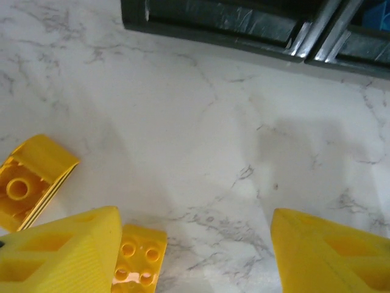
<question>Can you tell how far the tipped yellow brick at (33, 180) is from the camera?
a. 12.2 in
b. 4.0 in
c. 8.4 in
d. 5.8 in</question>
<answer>d</answer>
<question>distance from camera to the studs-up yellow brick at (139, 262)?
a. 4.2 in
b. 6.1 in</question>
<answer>b</answer>
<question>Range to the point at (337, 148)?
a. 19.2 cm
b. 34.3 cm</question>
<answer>a</answer>
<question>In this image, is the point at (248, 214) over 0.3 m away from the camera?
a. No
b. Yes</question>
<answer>a</answer>
